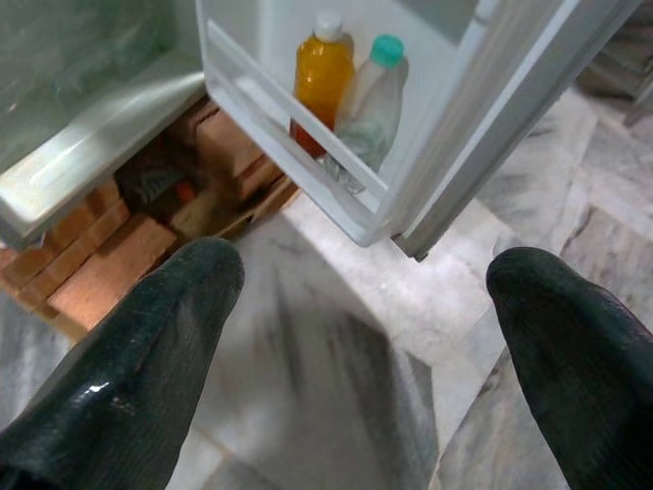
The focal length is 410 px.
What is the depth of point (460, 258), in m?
0.921
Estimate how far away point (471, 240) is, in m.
0.950
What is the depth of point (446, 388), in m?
0.791
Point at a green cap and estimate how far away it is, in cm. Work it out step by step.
Location: (386, 55)
Edges: (372, 47), (402, 55)
Apparent size = √((402 − 372)² + (55 − 47)²) = 31 px
True size ≈ 2.8 cm
Distance from the camera = focal length × true size ÷ apparent size = 410 × 2.8 ÷ 31 = 37.0 cm
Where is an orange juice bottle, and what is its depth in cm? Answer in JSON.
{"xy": [324, 58], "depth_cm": 42.6}
